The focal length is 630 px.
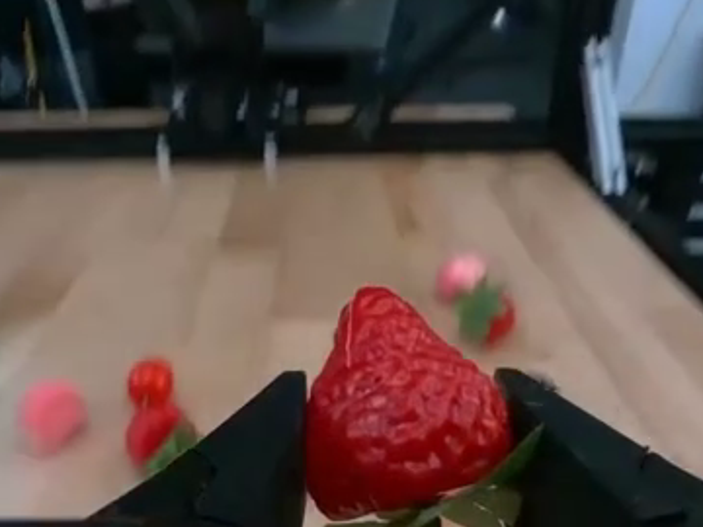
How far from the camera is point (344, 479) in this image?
0.08 meters

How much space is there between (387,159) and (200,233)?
235 mm

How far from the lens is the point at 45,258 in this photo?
0.47 m

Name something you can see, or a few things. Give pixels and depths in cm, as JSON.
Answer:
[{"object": "red strawberry", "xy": [397, 406], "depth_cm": 7.9}]

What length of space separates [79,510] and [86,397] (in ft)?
0.26

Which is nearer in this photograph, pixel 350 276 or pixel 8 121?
pixel 350 276

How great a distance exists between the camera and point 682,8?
2.99 meters

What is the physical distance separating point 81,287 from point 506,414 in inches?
15.71

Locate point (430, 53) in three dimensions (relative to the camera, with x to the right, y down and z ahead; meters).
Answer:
(0.076, -0.203, 0.624)

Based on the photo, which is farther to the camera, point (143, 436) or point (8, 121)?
point (8, 121)

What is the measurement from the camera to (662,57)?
10.165 feet

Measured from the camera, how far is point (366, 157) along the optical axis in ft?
2.18

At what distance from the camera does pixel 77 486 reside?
0.27 meters

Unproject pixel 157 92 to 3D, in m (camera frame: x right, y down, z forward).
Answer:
(-0.290, -0.253, 0.948)

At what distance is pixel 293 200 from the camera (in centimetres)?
56.3

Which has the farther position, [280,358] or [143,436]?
[280,358]

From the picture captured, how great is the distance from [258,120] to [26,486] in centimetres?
46.2

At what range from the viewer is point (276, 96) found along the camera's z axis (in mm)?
712
